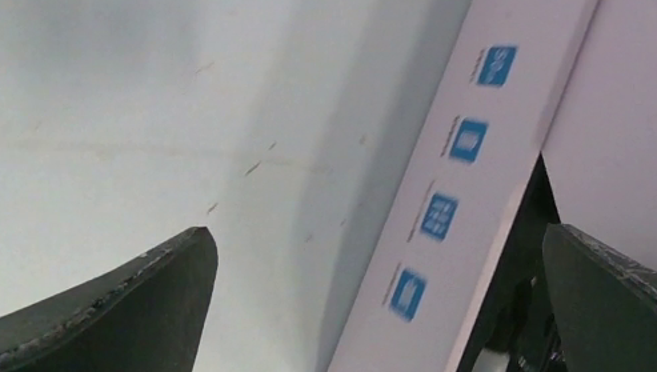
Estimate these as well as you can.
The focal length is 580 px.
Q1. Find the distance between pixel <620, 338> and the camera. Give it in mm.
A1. ~99mm

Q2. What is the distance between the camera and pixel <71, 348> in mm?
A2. ~87mm

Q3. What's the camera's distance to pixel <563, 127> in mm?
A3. ~175mm

